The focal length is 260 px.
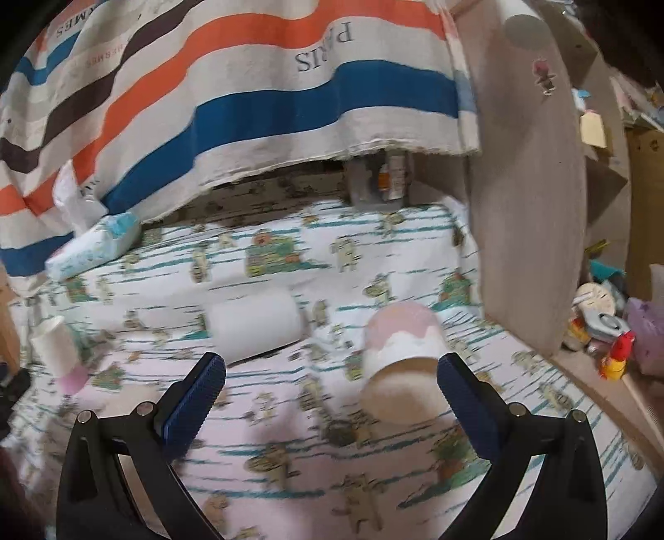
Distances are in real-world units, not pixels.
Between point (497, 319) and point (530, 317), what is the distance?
2.69 inches

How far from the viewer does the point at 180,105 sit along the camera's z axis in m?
0.25

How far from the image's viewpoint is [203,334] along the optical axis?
0.35 m

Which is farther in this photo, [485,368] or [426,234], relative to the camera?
[426,234]

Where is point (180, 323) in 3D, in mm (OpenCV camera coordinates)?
(-229, 67, 337)

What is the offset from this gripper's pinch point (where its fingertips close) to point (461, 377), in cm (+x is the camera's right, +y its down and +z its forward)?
(4.7, 0.0, -4.7)

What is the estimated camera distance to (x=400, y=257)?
0.36m

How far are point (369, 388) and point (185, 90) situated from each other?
1.364 ft

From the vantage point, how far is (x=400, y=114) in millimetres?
236

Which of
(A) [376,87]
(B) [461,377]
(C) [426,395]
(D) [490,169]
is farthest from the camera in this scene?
(D) [490,169]

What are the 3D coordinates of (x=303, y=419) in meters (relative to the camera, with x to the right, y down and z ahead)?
(-0.026, 0.126, 0.206)

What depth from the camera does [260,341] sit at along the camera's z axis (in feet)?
0.93

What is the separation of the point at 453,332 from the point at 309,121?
349mm

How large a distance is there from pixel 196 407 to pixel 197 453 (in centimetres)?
15.7

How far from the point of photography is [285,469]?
15.6 cm

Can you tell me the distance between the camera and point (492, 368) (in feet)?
0.75

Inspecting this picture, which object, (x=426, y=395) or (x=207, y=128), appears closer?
(x=426, y=395)

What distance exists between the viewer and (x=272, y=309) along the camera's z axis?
0.29 m

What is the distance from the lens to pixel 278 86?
0.852ft

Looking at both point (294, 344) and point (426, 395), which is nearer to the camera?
point (426, 395)

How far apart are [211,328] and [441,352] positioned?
22.6 centimetres

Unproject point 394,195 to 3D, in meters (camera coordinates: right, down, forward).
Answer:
(0.085, -0.114, 0.325)

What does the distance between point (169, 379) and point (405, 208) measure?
1.316ft

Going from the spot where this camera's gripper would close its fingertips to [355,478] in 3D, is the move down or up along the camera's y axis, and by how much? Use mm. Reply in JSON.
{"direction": "down", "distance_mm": 110}

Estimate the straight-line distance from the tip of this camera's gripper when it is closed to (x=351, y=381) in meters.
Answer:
0.14

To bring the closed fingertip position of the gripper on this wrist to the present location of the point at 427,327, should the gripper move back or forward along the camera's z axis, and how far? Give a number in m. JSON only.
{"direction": "forward", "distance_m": 0.064}

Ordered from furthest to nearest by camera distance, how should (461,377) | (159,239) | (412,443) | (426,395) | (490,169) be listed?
1. (159,239)
2. (490,169)
3. (426,395)
4. (412,443)
5. (461,377)
